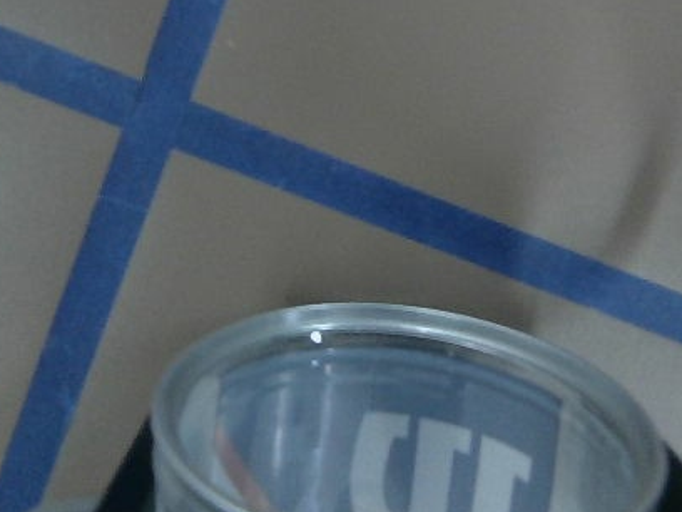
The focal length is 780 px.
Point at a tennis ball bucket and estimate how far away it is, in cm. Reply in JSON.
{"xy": [358, 424], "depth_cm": 15.8}
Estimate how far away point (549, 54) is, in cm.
15.2
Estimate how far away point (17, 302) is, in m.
0.154
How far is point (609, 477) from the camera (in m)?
0.136
